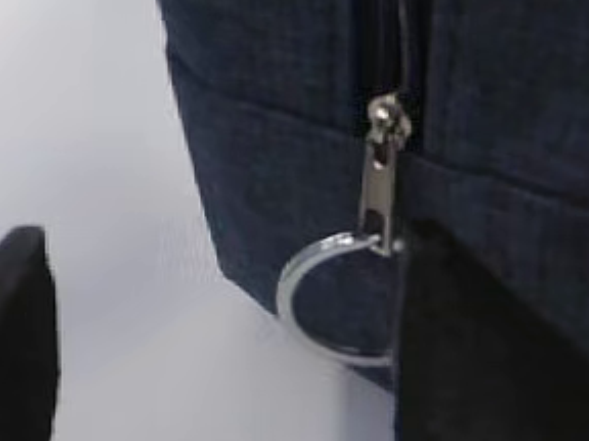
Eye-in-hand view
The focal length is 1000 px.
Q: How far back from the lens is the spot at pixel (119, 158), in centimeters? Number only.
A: 27.7
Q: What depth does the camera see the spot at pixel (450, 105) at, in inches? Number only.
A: 5.5
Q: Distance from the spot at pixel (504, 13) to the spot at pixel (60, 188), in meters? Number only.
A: 0.177
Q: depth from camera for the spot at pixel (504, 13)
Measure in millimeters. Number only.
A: 122
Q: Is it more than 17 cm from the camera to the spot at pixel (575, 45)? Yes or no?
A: No
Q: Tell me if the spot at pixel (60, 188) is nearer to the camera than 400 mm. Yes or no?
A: Yes
